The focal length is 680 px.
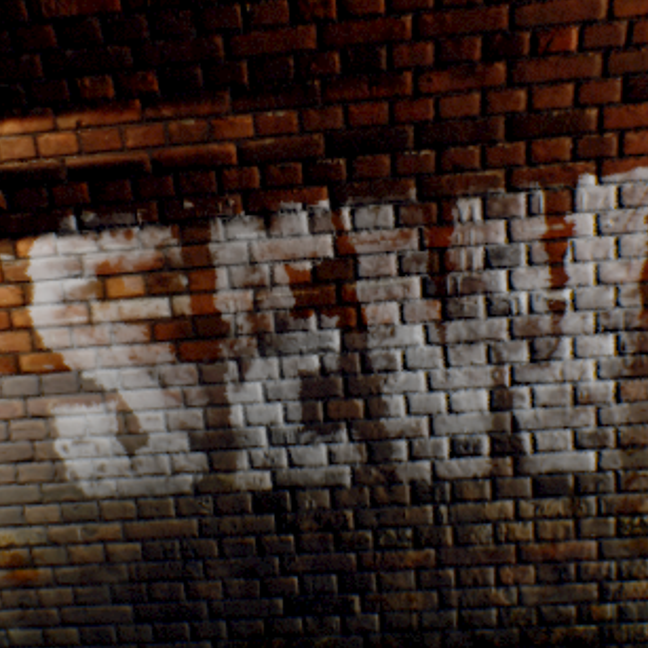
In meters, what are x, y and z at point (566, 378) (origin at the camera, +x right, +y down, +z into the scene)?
(0.90, 0.19, 2.69)

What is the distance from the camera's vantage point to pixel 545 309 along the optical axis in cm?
260

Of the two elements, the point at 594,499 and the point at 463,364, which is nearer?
the point at 463,364

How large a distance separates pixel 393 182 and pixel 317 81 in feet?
1.48

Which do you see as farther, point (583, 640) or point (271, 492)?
point (583, 640)

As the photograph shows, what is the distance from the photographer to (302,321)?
102 inches

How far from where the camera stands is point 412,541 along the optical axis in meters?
2.86

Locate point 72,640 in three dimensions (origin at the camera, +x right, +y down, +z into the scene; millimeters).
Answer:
(-1076, 1321, 2950)

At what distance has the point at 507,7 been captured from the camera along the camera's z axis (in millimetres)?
2146

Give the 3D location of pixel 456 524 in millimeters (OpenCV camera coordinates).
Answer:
(507, 773, 2848)

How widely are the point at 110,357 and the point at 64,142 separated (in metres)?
0.84

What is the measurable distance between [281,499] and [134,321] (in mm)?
924

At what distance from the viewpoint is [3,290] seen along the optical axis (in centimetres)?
249

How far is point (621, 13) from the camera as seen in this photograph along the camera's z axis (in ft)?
7.17

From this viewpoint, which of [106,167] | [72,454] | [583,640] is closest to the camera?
[106,167]

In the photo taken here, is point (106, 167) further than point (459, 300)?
No

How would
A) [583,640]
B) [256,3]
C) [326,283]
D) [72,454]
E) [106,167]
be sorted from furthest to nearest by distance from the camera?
1. [583,640]
2. [72,454]
3. [326,283]
4. [106,167]
5. [256,3]

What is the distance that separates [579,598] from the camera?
9.69 ft

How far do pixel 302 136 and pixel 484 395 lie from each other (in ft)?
3.95

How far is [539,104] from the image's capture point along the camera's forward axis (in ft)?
7.62

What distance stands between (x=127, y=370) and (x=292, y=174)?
1000 mm

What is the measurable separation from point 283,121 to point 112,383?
121 centimetres

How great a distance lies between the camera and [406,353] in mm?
2636
